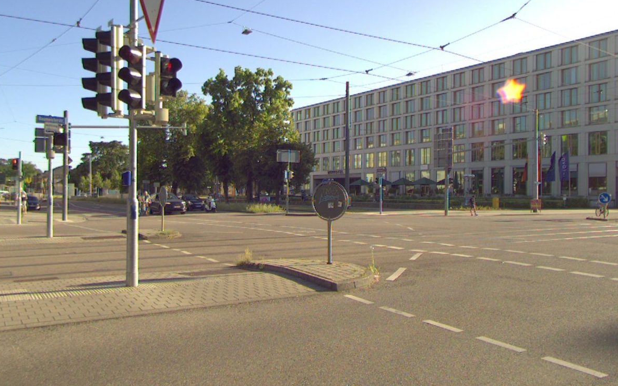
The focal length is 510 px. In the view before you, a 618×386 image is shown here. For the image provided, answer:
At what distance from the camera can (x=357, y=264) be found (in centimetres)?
832

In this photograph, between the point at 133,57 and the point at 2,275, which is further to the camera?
the point at 2,275

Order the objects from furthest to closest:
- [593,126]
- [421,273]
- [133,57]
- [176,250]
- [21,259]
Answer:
[593,126] > [176,250] > [21,259] > [421,273] > [133,57]

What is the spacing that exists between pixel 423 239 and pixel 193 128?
52242 millimetres

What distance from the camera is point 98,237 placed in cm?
1401

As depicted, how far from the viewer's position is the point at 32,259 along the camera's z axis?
32.0ft

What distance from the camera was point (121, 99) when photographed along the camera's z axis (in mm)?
6618

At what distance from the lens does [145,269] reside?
8449 millimetres

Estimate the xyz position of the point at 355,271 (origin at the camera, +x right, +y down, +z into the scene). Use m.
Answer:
(0.67, 1.13, 7.77)

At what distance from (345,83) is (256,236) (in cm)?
3821

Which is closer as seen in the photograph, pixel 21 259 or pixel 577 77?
pixel 21 259

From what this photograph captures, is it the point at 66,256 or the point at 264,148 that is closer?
the point at 66,256

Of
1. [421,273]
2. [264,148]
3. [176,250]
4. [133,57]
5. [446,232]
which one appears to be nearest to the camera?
[133,57]

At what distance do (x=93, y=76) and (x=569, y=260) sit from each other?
949 cm

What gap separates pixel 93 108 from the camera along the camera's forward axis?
22.6 feet

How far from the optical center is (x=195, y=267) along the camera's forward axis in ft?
28.1

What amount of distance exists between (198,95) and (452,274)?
73.1m

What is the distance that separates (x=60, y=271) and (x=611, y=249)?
12.1 m

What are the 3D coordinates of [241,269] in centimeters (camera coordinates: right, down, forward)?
(-111, 119, 827)

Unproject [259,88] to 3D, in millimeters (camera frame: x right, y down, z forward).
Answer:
(-6193, -12298, 62521)

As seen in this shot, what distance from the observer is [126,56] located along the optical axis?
21.4 ft

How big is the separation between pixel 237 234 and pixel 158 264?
6.45 meters

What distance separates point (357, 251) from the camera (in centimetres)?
1156
